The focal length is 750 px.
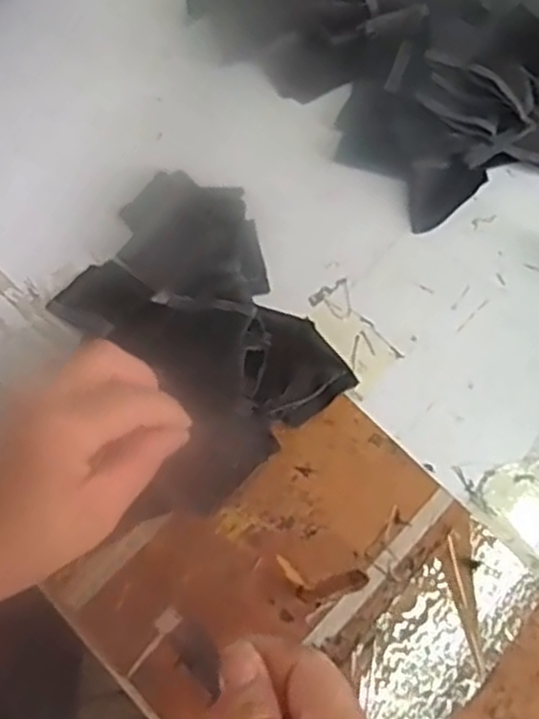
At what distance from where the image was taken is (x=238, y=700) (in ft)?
0.922

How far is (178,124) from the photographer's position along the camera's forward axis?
485 mm

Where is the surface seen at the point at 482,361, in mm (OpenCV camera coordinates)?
(122, 0, 440)

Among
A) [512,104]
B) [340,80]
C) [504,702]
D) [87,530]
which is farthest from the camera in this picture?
[340,80]

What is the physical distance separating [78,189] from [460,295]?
0.248 metres

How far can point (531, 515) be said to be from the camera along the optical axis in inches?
16.50

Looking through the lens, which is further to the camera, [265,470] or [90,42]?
[90,42]

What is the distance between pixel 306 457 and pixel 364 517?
43mm

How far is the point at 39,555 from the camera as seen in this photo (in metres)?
0.311

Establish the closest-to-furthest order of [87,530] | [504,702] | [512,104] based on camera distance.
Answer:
[87,530]
[504,702]
[512,104]

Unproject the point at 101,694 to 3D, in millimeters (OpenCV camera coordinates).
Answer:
(-114, 223, 534)

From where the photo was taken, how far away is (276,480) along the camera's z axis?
0.410 metres

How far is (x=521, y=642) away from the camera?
1.292 ft

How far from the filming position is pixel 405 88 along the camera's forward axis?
17.45 inches

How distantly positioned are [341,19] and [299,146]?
0.091 metres

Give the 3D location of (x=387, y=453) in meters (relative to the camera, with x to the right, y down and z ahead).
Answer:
(0.063, 0.049, 0.416)

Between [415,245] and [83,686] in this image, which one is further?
[83,686]

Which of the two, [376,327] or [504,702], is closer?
[504,702]

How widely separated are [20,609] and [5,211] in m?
0.267

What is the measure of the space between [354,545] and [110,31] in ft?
1.221

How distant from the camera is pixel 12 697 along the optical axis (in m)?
0.520

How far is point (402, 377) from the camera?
1.436ft

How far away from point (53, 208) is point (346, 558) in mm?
272
